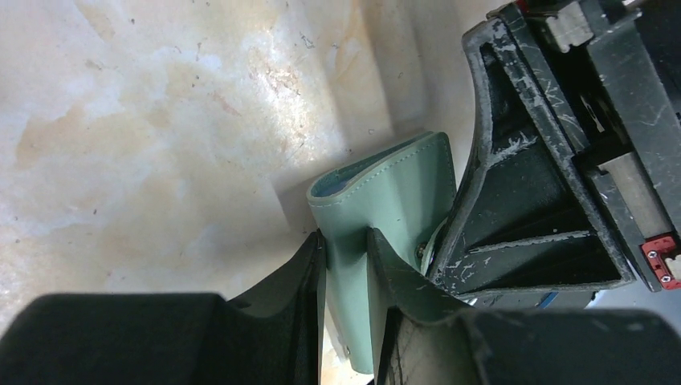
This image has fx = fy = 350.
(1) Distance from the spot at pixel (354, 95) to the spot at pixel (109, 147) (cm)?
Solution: 9.0 cm.
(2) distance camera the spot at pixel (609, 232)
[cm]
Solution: 11.3 cm.
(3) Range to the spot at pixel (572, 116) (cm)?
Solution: 10.0 cm.
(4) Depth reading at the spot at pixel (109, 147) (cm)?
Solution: 10.5 cm.
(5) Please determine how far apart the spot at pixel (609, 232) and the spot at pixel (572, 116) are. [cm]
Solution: 4.3 cm.
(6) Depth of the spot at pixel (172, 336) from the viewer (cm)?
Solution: 3.2 cm.
